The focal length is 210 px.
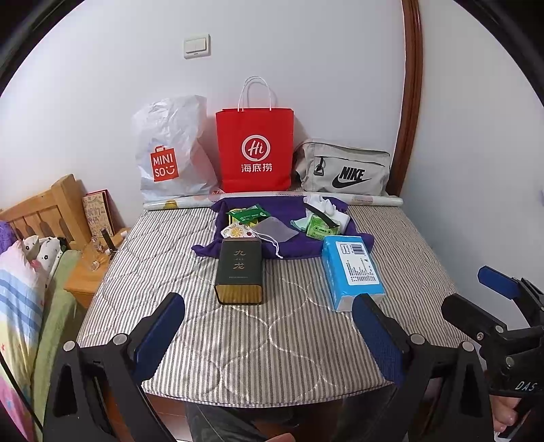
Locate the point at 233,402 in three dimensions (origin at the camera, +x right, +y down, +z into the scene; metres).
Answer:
(-0.051, 0.242, 0.229)

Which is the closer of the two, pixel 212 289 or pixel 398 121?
pixel 212 289

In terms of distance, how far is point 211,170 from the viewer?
2.061 ft

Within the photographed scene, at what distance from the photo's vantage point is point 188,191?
0.594m

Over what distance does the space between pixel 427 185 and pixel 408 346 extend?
0.822 meters

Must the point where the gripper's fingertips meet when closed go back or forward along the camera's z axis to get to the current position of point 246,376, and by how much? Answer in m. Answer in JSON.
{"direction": "forward", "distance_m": 0.133}

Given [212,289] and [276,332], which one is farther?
[212,289]

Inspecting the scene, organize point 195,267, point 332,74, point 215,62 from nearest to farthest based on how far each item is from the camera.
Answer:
point 195,267
point 215,62
point 332,74

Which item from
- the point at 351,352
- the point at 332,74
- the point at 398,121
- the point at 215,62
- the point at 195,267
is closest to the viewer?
the point at 351,352

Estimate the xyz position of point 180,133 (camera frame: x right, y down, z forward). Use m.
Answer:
(-0.249, -0.289, 0.496)

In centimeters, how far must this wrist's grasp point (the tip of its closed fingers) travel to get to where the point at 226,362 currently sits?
23.2

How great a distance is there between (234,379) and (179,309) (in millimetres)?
237

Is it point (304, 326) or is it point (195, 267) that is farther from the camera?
point (195, 267)

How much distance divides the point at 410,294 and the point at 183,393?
0.481 metres

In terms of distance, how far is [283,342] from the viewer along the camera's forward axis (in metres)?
0.312

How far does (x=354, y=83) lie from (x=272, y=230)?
62.0 cm

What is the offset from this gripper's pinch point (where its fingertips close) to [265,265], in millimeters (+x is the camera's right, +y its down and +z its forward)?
(-8, 29, 315)

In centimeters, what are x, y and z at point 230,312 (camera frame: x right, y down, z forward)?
(-6.8, 13.6, 35.2)

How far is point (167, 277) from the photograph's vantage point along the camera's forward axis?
0.408 metres

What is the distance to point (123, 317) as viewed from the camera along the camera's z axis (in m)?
0.317

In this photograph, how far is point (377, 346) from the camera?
0.249 ft

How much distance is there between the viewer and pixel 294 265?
44.8 centimetres

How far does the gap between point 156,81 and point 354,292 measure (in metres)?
0.835

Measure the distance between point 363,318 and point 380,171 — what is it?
0.689 metres

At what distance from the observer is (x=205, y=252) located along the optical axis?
1.423ft

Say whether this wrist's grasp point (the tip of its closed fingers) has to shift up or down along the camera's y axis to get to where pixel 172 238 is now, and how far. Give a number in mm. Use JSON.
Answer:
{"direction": "up", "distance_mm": 29}

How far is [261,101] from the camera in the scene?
0.594 m
